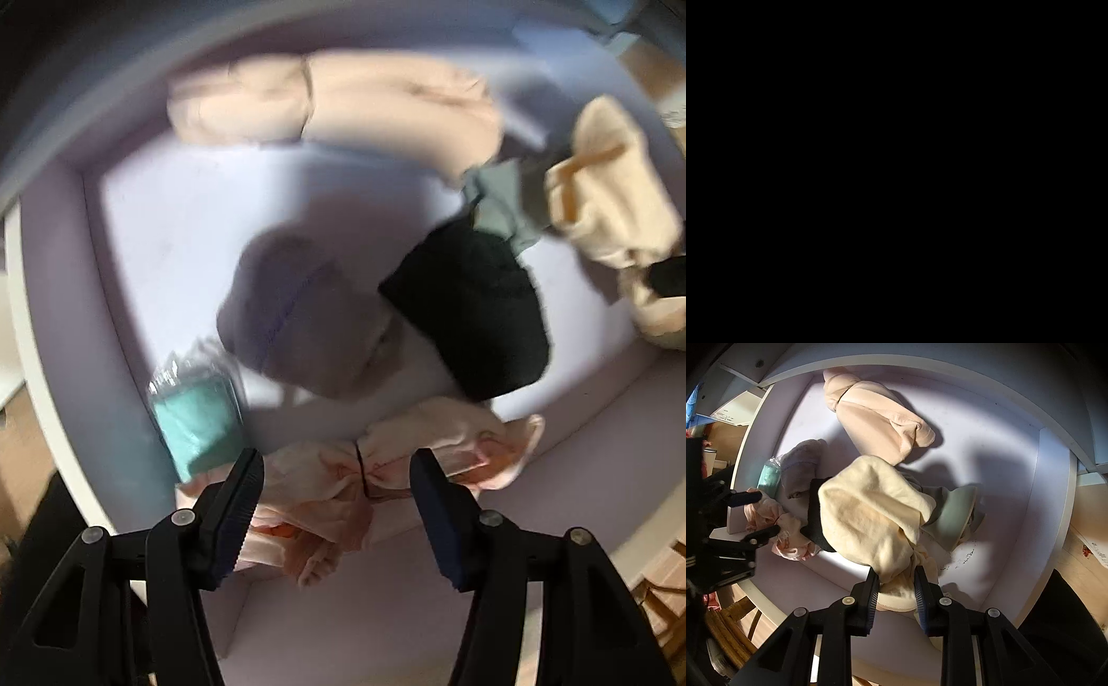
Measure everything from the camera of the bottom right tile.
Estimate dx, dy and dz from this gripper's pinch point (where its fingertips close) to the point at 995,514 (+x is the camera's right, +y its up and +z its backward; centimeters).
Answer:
(12.9, 5.2, -5.6)

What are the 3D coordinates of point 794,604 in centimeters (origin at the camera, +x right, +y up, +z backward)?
(-13.0, -10.0, -16.4)

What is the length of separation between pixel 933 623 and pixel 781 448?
13.28 inches

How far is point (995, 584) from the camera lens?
189 millimetres

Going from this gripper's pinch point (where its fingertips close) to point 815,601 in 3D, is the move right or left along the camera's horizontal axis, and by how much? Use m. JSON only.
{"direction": "left", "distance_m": 0.108}

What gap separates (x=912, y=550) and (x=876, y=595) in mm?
39

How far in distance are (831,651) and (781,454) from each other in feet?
1.025

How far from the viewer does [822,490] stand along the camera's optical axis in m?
0.087

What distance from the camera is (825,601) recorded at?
0.193 m

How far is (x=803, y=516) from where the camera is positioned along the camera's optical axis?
229 millimetres

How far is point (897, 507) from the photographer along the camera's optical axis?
9.8 centimetres

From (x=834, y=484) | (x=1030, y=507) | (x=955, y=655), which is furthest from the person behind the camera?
(x=1030, y=507)

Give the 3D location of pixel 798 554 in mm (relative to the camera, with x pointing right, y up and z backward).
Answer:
(-132, -39, -193)

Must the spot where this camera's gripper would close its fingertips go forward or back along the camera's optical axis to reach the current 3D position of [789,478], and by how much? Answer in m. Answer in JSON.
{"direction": "forward", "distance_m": 0.055}

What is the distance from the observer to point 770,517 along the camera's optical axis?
0.189 m

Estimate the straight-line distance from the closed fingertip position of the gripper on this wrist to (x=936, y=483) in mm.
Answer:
120

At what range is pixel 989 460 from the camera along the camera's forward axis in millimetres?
177

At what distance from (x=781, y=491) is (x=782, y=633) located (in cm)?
26.5

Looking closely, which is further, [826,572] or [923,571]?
[826,572]

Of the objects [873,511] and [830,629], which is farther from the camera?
[873,511]

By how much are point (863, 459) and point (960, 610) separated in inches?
3.77

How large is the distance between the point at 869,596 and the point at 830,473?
189 mm

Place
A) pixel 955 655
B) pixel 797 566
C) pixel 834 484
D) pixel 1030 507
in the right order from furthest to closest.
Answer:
pixel 797 566 > pixel 1030 507 > pixel 834 484 > pixel 955 655

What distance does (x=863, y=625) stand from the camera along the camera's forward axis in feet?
0.201

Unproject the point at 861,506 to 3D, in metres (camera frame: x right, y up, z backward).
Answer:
(-0.019, 0.012, -0.093)

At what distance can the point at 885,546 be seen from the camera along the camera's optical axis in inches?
3.78

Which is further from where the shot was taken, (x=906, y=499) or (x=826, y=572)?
(x=826, y=572)
